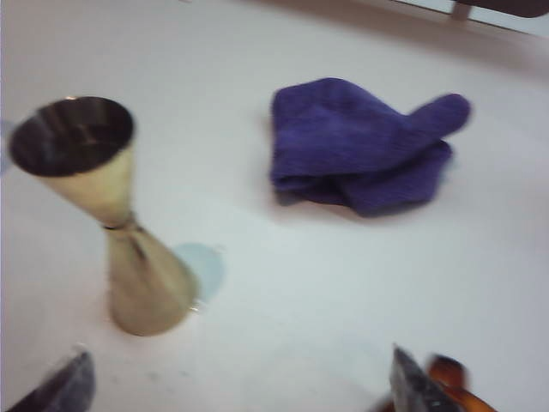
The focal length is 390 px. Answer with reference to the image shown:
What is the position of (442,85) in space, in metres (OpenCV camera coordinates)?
(0.165, -0.121, 0.398)

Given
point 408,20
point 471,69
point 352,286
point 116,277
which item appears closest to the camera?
point 116,277

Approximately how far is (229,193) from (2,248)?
6.01 inches

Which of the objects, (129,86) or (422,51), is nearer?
(129,86)

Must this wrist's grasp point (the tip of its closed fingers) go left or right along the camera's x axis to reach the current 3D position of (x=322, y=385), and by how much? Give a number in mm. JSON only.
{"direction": "right", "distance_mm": 31}

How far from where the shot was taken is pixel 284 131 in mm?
295

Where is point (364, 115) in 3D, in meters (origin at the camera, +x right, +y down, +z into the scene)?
(0.064, -0.067, 0.291)

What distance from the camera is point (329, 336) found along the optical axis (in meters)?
0.223

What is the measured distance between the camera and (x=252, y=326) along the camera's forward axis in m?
0.225

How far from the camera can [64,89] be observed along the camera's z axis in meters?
0.374

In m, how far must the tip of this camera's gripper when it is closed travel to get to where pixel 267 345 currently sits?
0.129

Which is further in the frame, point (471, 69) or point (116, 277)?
point (471, 69)

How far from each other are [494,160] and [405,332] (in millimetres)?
182

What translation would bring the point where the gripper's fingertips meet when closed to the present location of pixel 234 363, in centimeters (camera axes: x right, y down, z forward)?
(-1.5, 4.9, 11.6)

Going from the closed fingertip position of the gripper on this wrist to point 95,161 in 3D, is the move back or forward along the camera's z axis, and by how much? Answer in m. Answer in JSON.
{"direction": "forward", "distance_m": 0.057}

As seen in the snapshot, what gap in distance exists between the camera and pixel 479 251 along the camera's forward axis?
0.869 ft

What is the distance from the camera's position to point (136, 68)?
40.3cm

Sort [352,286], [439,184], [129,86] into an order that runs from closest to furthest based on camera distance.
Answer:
[352,286] < [439,184] < [129,86]

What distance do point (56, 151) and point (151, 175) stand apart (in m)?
0.156

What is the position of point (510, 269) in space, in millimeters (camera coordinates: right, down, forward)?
(151, 42, 256)

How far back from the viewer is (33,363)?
20.8cm

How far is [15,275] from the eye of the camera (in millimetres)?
243

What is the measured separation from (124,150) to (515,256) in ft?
0.827

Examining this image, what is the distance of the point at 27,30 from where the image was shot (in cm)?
44.9

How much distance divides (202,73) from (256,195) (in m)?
0.177

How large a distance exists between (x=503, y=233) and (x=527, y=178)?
6.8 centimetres

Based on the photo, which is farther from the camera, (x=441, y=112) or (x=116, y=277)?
(x=441, y=112)
